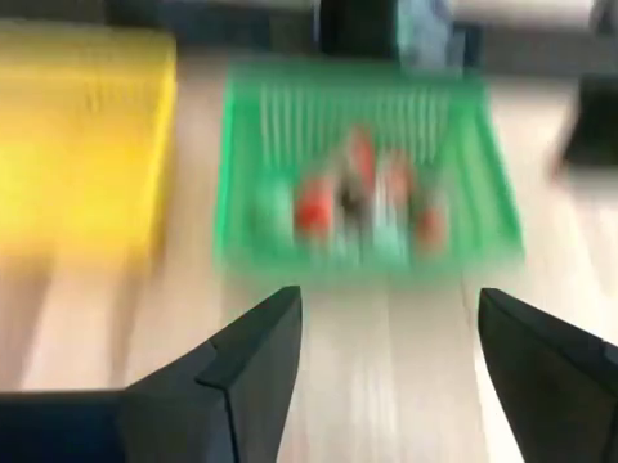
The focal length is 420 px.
For a straight-on approach to the yellow basket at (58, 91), what lateral and vertical repositioning does the gripper need first? -> 19.1 cm to the left; 4.8 cm up.
How far in the gripper's pointing direction does the yellow basket lie beyond the fingertips? -> 17.0 cm.
